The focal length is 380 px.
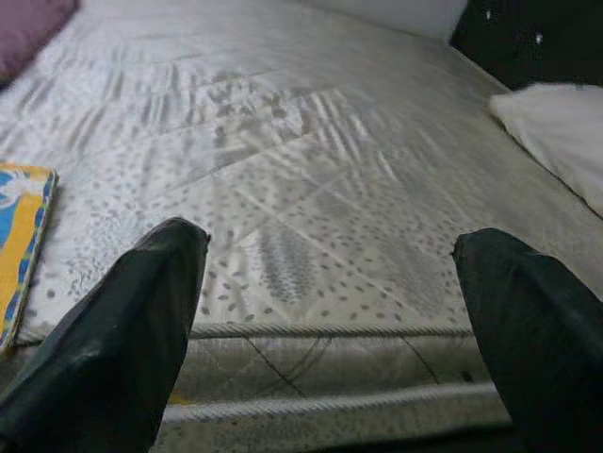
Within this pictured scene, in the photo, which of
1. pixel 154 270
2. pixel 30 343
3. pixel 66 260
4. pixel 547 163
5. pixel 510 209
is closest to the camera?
pixel 154 270

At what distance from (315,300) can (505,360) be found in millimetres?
274

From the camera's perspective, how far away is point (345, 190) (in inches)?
19.68

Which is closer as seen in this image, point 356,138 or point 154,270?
point 154,270

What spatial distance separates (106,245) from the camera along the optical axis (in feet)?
1.078

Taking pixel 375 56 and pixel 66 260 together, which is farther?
pixel 375 56

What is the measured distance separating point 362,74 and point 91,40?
0.575 meters

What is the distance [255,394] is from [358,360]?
0.300 feet

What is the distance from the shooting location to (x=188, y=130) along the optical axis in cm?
50.2

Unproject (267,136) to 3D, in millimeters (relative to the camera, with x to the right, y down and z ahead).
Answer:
(-51, -124, 550)

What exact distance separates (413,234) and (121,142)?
0.363 m

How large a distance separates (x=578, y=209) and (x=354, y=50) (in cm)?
69.8

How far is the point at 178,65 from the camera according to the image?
64.7 centimetres

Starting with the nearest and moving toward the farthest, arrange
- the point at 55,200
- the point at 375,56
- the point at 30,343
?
1. the point at 30,343
2. the point at 55,200
3. the point at 375,56

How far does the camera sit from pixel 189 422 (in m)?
0.318

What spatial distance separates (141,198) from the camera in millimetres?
384

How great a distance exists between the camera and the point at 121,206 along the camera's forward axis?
36.9 cm

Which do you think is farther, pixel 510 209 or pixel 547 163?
pixel 547 163

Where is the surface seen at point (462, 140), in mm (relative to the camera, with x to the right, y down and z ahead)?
(325, -168, 777)

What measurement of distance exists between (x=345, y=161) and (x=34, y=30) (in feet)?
1.614

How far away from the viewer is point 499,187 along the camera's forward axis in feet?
2.148

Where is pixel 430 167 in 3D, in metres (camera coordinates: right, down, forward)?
(0.210, -0.090, 0.629)

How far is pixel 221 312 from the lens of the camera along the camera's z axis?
31.2cm
